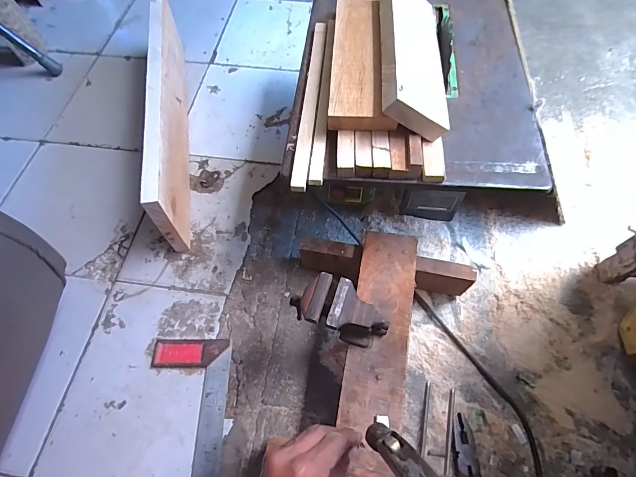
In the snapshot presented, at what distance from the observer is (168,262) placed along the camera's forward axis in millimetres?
655

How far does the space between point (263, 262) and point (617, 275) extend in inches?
23.09

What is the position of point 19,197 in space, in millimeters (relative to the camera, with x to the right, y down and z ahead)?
(-594, -81, 717)

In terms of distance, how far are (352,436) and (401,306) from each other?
192mm

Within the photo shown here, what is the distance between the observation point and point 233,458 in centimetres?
51.6

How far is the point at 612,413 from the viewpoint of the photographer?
530 millimetres

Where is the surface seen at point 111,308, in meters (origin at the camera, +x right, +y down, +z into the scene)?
(-0.354, 0.120, 0.618)

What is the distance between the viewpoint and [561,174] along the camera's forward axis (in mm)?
733

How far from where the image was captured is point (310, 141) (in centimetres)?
47.4

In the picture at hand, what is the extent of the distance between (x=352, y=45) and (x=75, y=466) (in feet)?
2.332

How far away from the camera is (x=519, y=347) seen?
0.574 meters

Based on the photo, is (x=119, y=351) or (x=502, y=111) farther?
(x=119, y=351)

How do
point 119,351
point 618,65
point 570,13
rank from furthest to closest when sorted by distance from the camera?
point 570,13 → point 618,65 → point 119,351

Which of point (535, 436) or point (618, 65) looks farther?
point (618, 65)

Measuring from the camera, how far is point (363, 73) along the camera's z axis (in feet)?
1.564

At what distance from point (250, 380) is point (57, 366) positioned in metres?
0.309

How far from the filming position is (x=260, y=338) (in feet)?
1.965

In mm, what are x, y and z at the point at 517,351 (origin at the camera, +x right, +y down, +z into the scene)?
(316, 179, 572)

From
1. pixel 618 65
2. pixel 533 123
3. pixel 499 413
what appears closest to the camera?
pixel 533 123

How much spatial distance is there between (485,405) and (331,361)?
237 millimetres

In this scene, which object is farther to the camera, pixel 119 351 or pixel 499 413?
pixel 119 351

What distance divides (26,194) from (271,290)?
0.534 m

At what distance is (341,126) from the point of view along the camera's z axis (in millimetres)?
455
